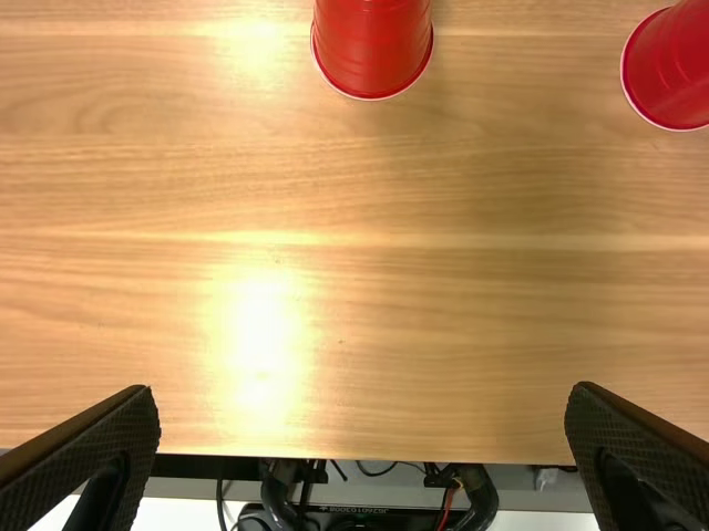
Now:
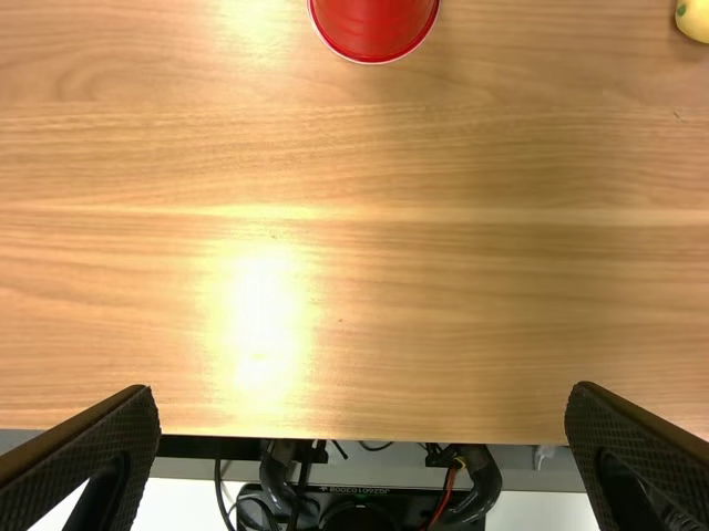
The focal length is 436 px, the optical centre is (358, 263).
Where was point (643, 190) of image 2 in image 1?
[627, 217]
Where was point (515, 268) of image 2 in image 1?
[508, 291]
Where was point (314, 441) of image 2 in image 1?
[314, 462]
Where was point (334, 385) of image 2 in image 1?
[333, 405]
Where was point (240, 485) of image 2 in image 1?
[242, 504]
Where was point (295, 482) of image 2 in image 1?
[296, 502]
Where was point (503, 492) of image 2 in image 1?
[500, 512]
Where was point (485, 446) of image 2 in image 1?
[483, 466]
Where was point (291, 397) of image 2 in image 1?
[293, 417]
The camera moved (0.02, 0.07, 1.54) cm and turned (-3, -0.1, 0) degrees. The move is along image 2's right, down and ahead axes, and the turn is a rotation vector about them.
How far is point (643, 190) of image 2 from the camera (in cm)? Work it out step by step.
In image 1: (627, 217)
Lens distortion: small
Without the rotation = (627, 217) rotated by (3, 0.1, 0) degrees = (630, 194)
Parallax in x = 630 - 643 = -13 px
Pixels from centre = 630 - 358 = 272 px
Depth = (focal length * move right - pixels from centre * move ahead) / parallax = (436 * 0.02 - 272 * 1.54) / (-13) = (8.72 - 418.88) / (-13) = -410.16 / (-13) = 31.6 cm
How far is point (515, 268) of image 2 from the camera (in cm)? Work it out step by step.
In image 1: (508, 291)
Lens distortion: small
Without the rotation = (508, 291) rotated by (3, 0.1, 0) degrees = (509, 268)
Parallax in x = 509 - 515 = -6 px, too small to triangulate
Depth ~ 32.8 cm
